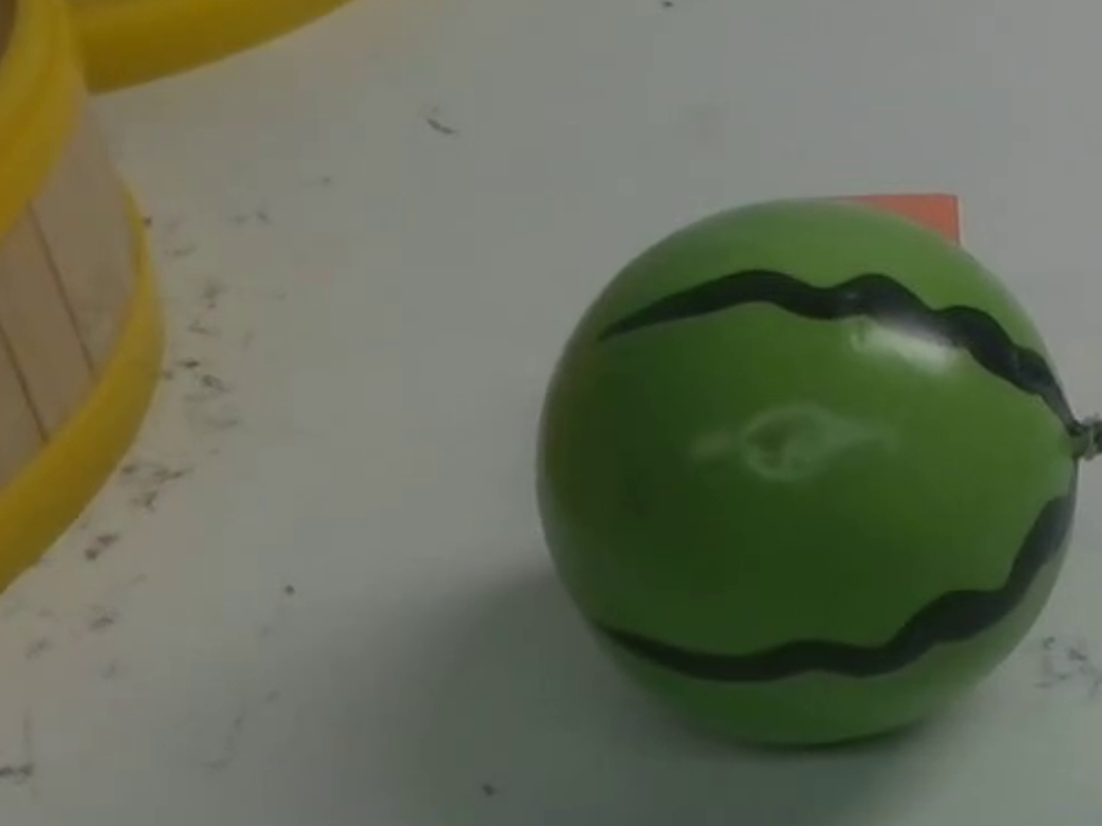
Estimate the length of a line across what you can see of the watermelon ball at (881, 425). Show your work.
True size ≈ 6.9 cm
Opposite edges: (772, 201), (998, 663)
Apparent size = sqrt((998 - 772)^2 + (663 - 201)^2) = 514 px
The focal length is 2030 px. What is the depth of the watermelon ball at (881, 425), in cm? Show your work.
Depth = focal length * true size / apparent size = 2030 * 6.9 / 514 = 27.3 cm
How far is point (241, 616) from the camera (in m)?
0.34
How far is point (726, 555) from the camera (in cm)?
26.0
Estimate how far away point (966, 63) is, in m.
0.46
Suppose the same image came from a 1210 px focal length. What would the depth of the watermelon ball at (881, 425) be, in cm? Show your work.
Depth = focal length * true size / apparent size = 1210 * 6.9 / 514 = 16.2 cm
